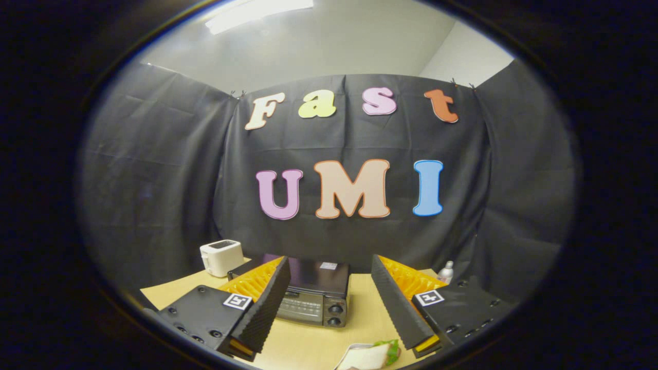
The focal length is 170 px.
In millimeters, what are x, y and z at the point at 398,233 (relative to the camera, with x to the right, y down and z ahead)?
(314, 231, 745)

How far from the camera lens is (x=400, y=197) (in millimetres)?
747

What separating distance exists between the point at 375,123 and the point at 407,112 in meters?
0.21

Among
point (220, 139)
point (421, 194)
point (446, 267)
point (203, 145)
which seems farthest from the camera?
point (220, 139)

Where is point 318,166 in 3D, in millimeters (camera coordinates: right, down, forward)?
(-69, -142, 821)

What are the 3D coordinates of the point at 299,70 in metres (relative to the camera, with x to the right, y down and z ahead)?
(-0.248, -1.046, 0.925)

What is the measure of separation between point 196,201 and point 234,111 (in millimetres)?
833

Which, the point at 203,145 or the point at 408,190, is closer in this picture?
the point at 408,190

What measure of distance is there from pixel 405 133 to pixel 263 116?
2.904 ft

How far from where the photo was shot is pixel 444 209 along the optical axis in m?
0.70

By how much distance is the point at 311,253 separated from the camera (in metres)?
0.83

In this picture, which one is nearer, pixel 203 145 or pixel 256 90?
pixel 203 145

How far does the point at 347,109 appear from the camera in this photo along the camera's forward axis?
825 millimetres

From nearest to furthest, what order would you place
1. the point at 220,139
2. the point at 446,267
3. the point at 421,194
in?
the point at 446,267
the point at 421,194
the point at 220,139

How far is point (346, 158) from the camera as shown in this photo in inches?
31.58

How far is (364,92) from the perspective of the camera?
0.81 metres

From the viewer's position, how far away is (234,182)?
3.097 feet

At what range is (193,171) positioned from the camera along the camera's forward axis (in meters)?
0.76

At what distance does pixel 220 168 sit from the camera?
956 mm

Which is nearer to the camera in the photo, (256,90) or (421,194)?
(421,194)

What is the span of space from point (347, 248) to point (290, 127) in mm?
825

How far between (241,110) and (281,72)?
473 millimetres

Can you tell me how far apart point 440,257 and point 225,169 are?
4.652 ft
